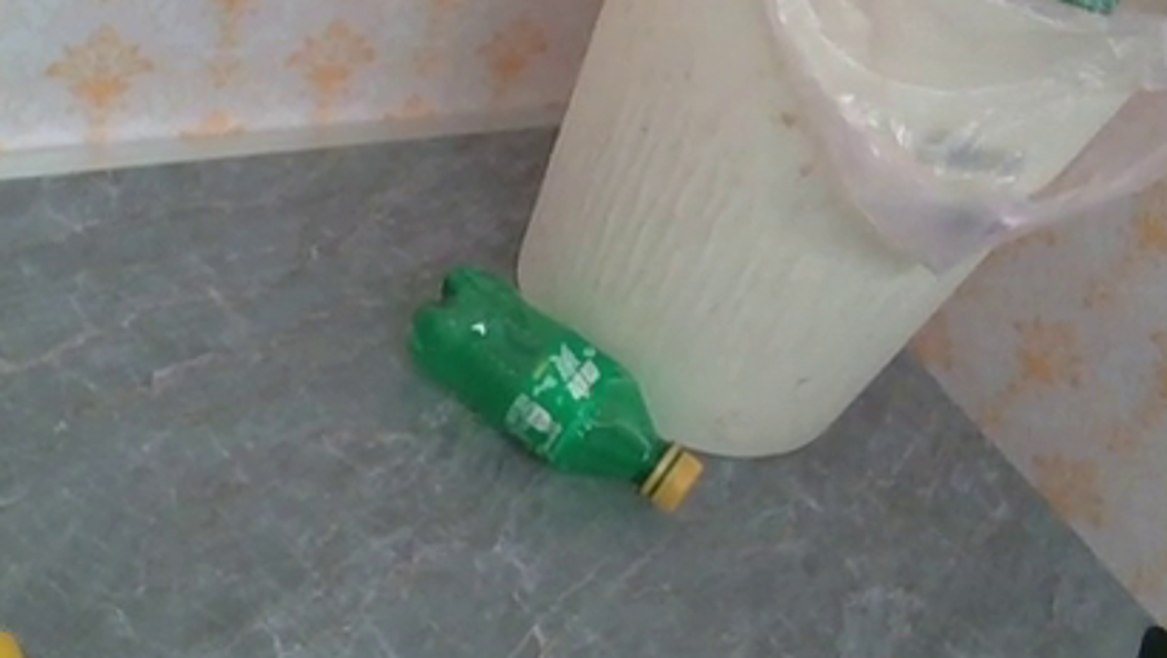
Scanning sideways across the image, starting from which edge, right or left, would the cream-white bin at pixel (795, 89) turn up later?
left
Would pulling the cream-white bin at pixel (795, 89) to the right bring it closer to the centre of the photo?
no
